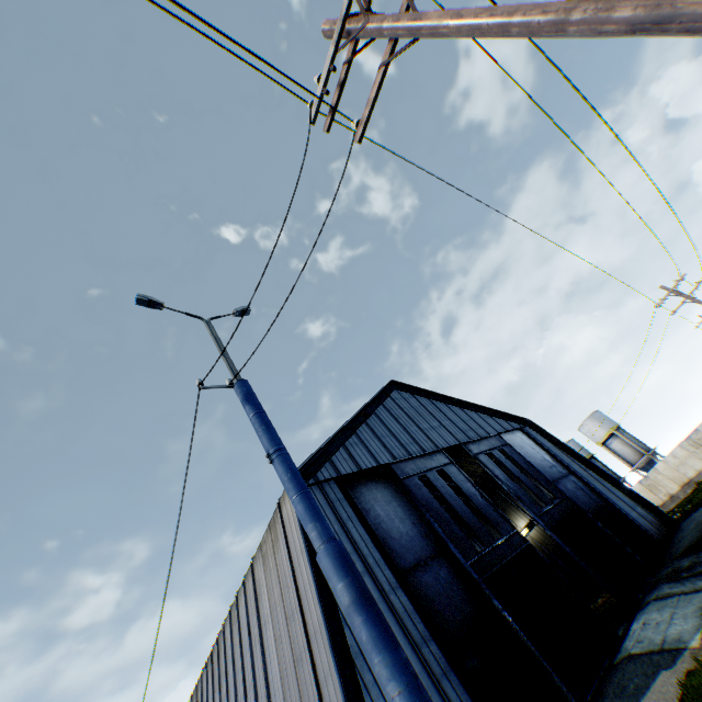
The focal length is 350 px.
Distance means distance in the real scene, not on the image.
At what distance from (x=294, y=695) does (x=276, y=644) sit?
1.95m

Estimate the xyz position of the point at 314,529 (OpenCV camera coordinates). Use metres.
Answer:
(-0.38, 1.84, 3.62)

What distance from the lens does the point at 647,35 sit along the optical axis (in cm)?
230

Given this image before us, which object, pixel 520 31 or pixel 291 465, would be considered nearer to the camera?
pixel 520 31

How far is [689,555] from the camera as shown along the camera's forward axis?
1764cm

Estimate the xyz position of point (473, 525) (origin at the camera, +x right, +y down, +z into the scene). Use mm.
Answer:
(5749, 8224, 16500)

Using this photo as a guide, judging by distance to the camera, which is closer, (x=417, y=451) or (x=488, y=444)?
(x=417, y=451)

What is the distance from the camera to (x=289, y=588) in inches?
508

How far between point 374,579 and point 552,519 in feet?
40.4

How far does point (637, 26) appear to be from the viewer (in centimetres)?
230

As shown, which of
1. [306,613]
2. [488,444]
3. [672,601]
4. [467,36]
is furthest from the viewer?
[488,444]

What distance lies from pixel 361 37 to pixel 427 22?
1.27 m

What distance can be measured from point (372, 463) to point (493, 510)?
6.70 metres

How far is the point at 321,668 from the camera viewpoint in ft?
33.7

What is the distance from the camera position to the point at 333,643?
10336 mm

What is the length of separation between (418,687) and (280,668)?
13517 mm

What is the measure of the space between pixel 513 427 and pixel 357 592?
28102mm

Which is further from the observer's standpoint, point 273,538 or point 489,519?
point 489,519

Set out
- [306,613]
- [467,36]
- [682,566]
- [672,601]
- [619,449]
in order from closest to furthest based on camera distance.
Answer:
[467,36] → [306,613] → [672,601] → [682,566] → [619,449]

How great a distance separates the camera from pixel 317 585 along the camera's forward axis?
11188 mm

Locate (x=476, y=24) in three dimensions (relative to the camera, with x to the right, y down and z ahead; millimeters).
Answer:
(1127, -2927, 3148)

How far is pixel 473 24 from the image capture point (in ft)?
10.4

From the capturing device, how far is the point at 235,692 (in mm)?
15852
